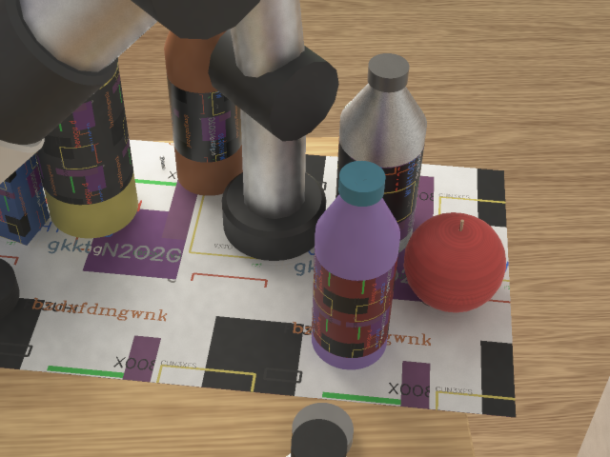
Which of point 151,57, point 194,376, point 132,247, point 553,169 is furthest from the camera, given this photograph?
point 151,57

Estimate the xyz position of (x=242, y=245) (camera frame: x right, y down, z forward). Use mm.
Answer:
(-51, 14, 825)

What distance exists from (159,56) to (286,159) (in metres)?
1.721

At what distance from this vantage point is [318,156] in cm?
92.1

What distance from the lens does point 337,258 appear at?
0.672 metres

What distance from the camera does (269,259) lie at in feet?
2.708

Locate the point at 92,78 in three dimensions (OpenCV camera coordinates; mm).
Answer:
(-96, -68, 454)

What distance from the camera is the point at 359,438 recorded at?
0.717 metres

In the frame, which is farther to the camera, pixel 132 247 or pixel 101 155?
pixel 132 247

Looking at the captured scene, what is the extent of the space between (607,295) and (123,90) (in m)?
1.168

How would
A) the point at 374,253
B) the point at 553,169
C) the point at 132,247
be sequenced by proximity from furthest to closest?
the point at 553,169 > the point at 132,247 > the point at 374,253

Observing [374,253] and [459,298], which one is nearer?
[374,253]

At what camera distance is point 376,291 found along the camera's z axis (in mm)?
696

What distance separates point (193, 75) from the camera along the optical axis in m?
0.788

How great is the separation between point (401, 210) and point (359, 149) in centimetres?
7.5

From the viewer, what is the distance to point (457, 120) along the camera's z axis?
7.469 feet

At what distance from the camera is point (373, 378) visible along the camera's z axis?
0.752 metres

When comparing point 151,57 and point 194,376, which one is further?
point 151,57

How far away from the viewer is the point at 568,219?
2.066 m

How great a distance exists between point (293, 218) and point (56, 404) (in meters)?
0.235

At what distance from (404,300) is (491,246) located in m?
0.089

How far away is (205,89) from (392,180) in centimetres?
16.6

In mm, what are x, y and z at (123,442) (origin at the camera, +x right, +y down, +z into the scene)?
(-129, 152, 711)
